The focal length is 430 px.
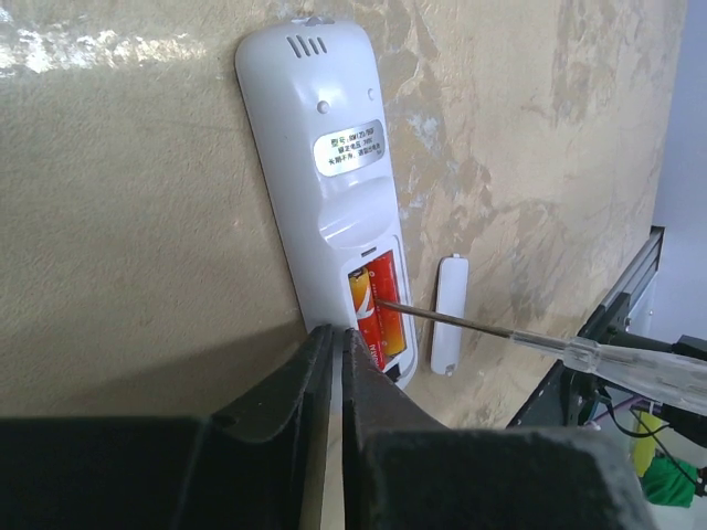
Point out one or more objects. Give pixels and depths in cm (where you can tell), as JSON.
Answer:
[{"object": "screwdriver", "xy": [597, 356]}, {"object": "batteries", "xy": [370, 313], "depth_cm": 15.4}]

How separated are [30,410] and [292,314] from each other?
7.7 centimetres

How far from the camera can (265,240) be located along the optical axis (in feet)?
0.453

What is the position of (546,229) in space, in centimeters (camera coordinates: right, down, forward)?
(13.6, -2.9, 31.4)

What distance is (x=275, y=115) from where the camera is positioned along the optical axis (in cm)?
11.9

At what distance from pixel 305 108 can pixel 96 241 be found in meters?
0.063

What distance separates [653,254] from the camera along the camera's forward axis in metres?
0.633

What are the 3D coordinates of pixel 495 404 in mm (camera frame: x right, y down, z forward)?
(98, 99, 311)

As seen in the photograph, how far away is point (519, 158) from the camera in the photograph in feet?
0.848

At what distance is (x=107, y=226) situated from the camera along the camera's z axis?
0.340ft

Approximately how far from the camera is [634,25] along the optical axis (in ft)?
1.215

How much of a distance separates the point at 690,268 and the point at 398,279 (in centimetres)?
67.6

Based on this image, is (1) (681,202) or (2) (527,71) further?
(1) (681,202)

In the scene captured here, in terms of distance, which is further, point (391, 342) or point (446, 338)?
point (446, 338)

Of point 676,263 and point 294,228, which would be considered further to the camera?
point 676,263

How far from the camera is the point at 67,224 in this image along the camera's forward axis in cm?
9.7

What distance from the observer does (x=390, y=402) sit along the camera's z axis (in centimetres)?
8.5

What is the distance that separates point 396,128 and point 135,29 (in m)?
0.099
